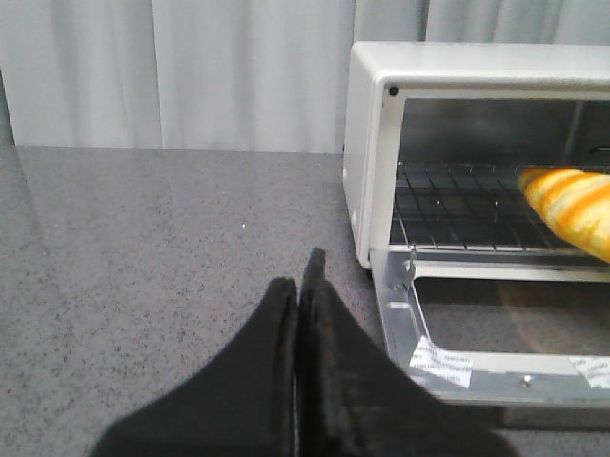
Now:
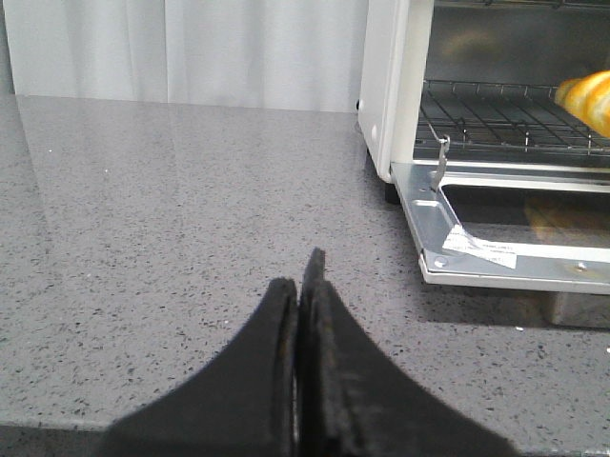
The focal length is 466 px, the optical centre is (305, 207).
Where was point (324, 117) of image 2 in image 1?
[312, 161]
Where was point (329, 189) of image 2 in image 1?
hidden
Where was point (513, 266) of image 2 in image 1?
[467, 385]
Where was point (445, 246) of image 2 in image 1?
[411, 363]
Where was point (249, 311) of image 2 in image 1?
hidden
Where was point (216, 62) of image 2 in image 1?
[208, 109]
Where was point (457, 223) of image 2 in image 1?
[423, 332]
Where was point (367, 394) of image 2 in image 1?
on the gripper
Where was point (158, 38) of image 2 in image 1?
[152, 89]
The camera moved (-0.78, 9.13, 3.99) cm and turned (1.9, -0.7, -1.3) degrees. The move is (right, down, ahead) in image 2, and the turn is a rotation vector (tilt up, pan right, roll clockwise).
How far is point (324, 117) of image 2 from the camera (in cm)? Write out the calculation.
Same point in image 1: (312, 161)
Lens distortion: small
Without the rotation = (312, 161) rotated by (-1.9, 0.7, 1.3) degrees = (319, 177)
Parallax in y = 177 - 117 = 60 px
Pixels from centre = 177 - 207 = -30 px
Depth = (focal length × move down - pixels from centre × move ahead) / parallax = (466 × 9.13 - (-30) × 3.99) / 60 = (4254.58 - (-119.7)) / 60 = 4374.28 / 60 = 72.9 cm
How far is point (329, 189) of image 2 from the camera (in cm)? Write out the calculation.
Same point in image 1: hidden, so can't triangulate
Depth ≈ 44.1 cm
